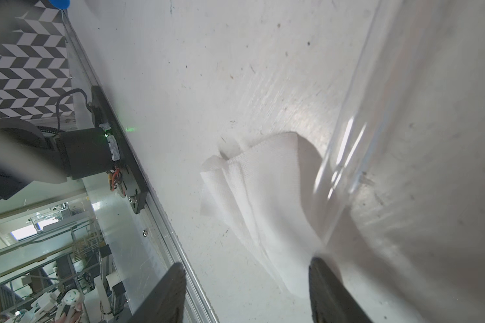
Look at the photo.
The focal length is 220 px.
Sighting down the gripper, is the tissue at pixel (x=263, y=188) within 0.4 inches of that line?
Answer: no
